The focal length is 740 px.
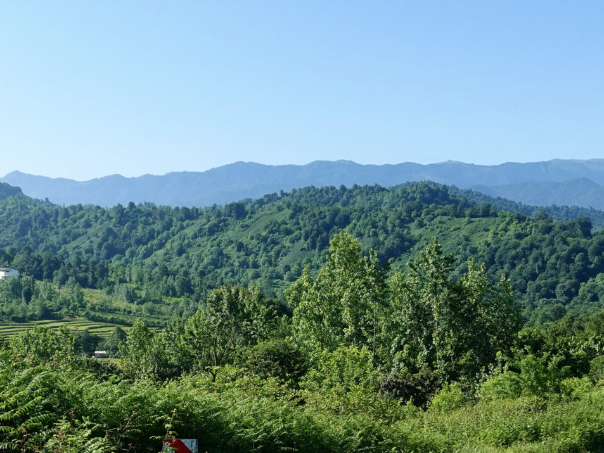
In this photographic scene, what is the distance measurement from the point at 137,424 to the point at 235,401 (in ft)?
13.4

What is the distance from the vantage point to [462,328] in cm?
4948

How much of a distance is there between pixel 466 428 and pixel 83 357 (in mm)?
12388

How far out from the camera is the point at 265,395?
19.8 metres

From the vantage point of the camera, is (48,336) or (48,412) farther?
(48,336)

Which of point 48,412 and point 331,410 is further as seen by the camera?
point 331,410

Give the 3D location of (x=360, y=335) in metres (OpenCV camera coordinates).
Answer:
(4.53, 8.91, 58.84)

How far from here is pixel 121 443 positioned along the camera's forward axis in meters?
11.9

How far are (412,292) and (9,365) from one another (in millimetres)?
42286

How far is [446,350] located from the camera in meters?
48.4

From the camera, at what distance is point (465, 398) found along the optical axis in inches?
1247

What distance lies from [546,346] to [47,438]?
54.0m

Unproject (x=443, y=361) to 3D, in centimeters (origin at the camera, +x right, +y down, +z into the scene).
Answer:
(909, 895, 4808)

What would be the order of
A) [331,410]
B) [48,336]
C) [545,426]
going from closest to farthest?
[331,410] < [545,426] < [48,336]

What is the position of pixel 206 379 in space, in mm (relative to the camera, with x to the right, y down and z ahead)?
(-2442, 3960, 18528)

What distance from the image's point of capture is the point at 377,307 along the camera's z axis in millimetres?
57336

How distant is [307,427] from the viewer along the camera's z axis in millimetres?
16678

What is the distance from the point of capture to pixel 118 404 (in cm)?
1194

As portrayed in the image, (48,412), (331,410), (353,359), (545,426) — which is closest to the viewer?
(48,412)

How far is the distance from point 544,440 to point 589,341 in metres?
51.5

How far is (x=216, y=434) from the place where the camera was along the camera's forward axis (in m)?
13.9

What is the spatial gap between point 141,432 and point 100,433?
42.2 inches
